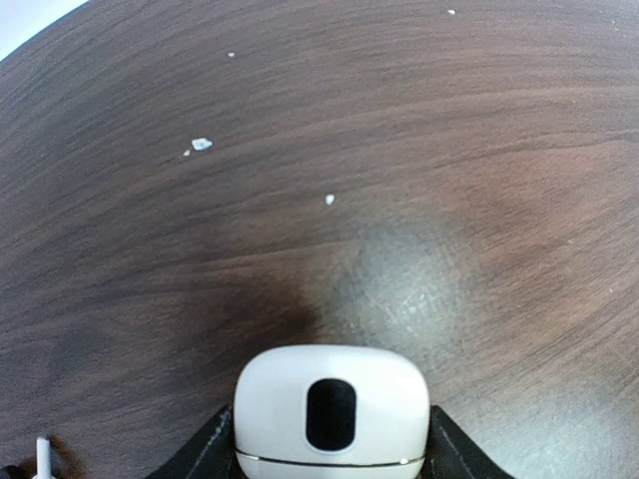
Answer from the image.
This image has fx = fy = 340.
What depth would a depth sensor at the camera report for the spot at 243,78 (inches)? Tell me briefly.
Roughly 4.9 inches from the viewpoint.
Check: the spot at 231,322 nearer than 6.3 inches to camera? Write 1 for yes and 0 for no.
1
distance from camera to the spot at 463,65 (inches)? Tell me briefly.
Depth: 4.9 inches.
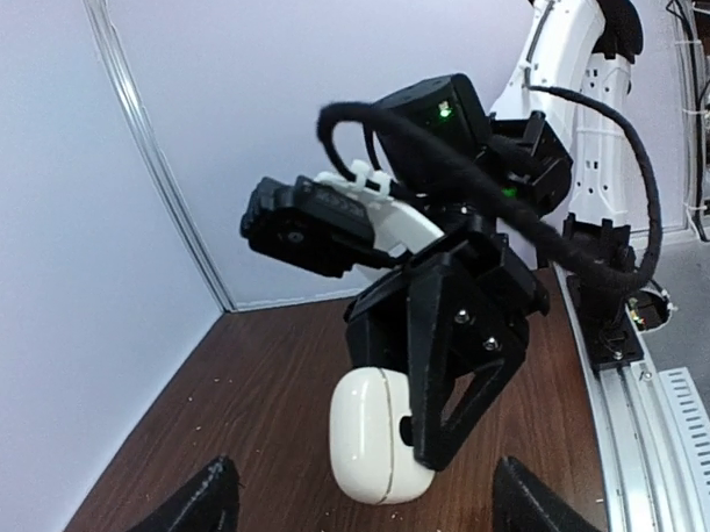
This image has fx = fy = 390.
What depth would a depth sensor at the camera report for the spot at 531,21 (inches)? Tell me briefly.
Roughly 18.5 inches from the viewpoint.
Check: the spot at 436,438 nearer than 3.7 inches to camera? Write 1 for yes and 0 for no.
0
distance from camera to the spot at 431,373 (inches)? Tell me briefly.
Depth: 5.6 inches.
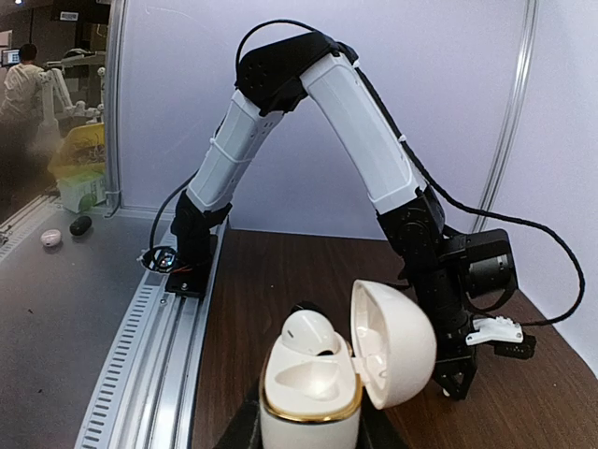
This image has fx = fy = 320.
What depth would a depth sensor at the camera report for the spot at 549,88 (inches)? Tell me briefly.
Roughly 23.1 inches from the viewpoint.
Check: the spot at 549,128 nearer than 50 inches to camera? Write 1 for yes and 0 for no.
1
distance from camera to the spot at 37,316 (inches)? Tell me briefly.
Depth: 14.0 inches.
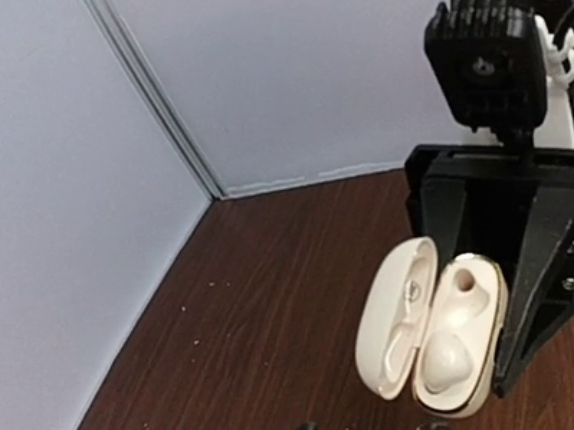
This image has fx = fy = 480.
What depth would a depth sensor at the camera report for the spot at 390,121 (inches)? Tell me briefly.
Roughly 30.0 inches from the viewpoint.
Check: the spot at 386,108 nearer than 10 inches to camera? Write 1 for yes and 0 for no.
0
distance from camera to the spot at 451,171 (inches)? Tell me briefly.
Depth: 7.6 inches.
